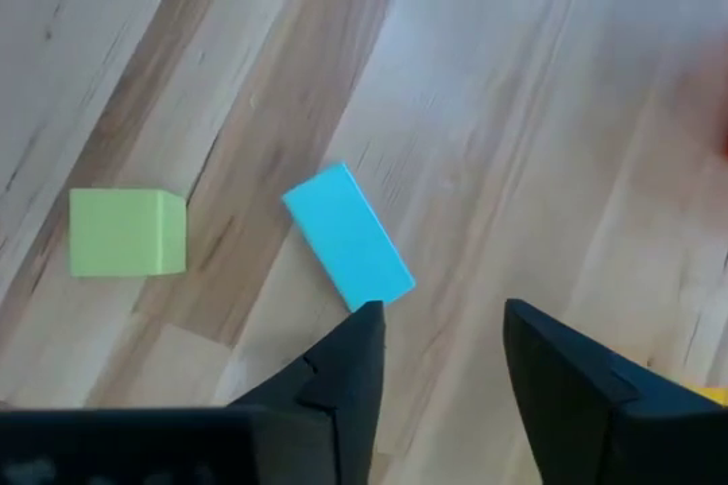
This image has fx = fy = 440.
If the robot shifts sideways to the camera's left, does it go away from or toward the light green cube at 127,233? Format: JSON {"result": "toward"}
For someone standing behind the camera and facing the same way, is the teal block at 348,252 to their right or left of the light green cube at 127,233? Format: JSON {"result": "right"}
